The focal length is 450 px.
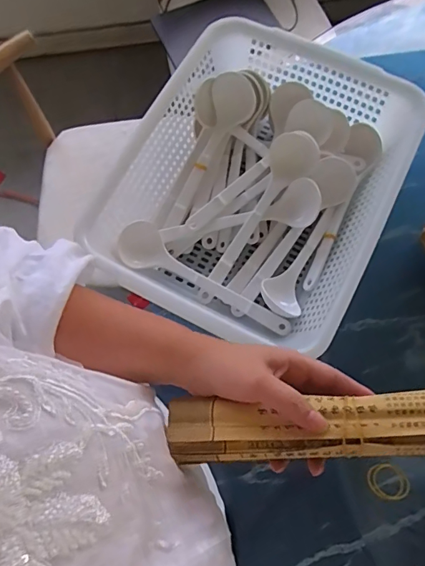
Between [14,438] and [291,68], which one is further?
[291,68]

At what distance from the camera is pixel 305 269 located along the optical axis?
2.150ft

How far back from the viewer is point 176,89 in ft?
2.082

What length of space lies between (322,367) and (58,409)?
0.203 metres

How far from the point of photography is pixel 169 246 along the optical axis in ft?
2.185

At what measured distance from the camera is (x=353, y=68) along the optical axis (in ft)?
2.091

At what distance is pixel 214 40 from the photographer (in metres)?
0.654

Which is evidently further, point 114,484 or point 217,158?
point 217,158

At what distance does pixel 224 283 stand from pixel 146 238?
5.11 inches

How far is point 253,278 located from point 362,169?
0.241m

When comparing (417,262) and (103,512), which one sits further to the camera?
(417,262)

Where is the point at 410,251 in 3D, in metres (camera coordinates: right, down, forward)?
(0.300, -0.048, 0.667)

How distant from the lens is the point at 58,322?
34.6cm

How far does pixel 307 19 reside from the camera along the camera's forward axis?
1.332 m

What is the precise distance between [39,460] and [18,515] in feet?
0.076

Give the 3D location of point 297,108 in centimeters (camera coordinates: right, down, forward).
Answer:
(12.9, -26.4, 66.9)

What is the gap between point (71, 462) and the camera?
0.221 metres

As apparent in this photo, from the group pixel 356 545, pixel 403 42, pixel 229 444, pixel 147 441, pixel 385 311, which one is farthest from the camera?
pixel 403 42

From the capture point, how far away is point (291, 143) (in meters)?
0.631

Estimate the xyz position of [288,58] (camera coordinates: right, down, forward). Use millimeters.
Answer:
(115, -342, 674)

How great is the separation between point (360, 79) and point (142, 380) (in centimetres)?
54.0

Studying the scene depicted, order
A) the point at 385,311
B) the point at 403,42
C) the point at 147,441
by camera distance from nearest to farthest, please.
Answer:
the point at 147,441, the point at 385,311, the point at 403,42

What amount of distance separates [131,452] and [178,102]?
0.527 meters
